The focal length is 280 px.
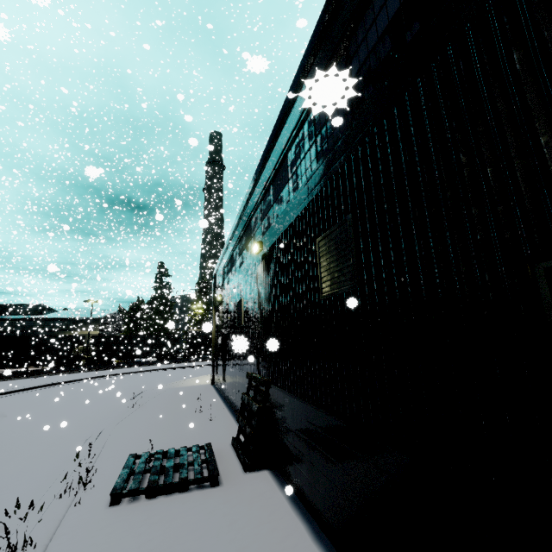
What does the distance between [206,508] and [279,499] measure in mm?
1270

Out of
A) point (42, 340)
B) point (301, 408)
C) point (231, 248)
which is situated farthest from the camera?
point (42, 340)

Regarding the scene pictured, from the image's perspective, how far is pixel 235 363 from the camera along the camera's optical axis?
11555 millimetres

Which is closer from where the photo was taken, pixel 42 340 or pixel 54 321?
pixel 42 340

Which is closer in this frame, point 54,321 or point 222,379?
point 222,379

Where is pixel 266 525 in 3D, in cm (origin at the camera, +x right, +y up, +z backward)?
(-15, -386, -427)

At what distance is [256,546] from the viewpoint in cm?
385

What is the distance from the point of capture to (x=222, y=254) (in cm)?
1612

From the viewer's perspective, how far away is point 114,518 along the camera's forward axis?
4.58 meters

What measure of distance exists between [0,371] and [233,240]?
4587cm

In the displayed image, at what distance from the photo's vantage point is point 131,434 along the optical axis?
29.4ft

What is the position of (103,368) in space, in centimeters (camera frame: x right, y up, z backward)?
(-2184, -1177, -3503)

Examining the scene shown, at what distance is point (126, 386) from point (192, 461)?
17.9 meters

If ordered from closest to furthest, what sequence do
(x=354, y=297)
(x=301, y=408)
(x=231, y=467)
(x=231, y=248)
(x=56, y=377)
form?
(x=354, y=297), (x=301, y=408), (x=231, y=467), (x=231, y=248), (x=56, y=377)

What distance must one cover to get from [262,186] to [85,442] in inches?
392

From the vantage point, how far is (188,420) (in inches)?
406

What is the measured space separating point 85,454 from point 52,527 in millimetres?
4206

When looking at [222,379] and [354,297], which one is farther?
[222,379]

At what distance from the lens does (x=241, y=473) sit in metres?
6.04

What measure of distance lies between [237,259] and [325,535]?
10.2 m

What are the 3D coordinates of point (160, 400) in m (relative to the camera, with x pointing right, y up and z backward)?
(-5.88, -6.36, -14.09)

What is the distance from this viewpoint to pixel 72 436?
9734 mm

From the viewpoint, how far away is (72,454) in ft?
26.6
